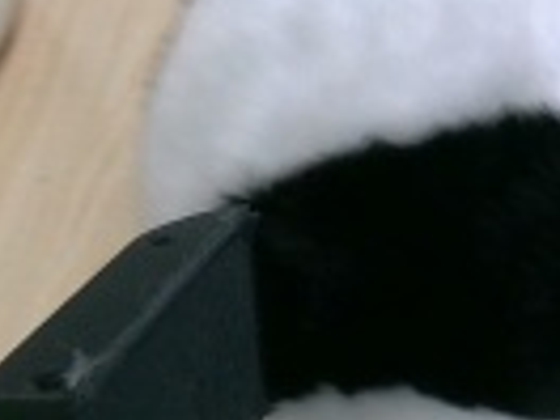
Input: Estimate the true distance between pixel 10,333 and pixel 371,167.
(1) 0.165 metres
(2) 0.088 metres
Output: (1) 0.165 metres
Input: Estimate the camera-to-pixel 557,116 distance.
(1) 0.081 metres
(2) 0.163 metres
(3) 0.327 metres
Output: (1) 0.081 metres
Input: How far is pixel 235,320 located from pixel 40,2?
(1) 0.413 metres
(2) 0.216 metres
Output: (2) 0.216 metres
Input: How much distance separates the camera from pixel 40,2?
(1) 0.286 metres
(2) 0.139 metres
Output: (1) 0.286 metres
